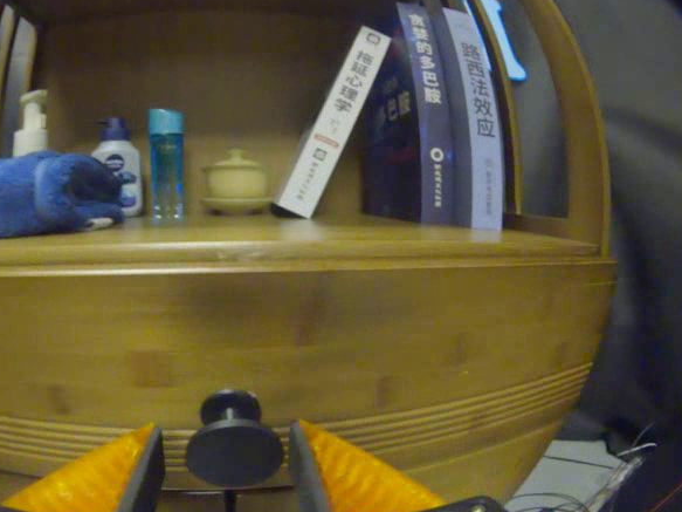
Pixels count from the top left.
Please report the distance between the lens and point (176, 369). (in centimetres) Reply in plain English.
Looking through the camera, point (176, 369) is about 14.6 cm away.
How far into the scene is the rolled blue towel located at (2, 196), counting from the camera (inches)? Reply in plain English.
From the viewpoint of this photo, the rolled blue towel located at (2, 196) is 6.1 in away.
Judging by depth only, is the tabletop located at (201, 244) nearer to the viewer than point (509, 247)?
Yes.
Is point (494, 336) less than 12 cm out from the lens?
No.
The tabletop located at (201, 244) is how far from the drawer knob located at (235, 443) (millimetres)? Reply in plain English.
The drawer knob located at (235, 443) and the tabletop located at (201, 244) are 94 mm apart.
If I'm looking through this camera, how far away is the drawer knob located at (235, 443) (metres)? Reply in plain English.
Measured from the camera, the drawer knob located at (235, 443) is 0.123 m away.
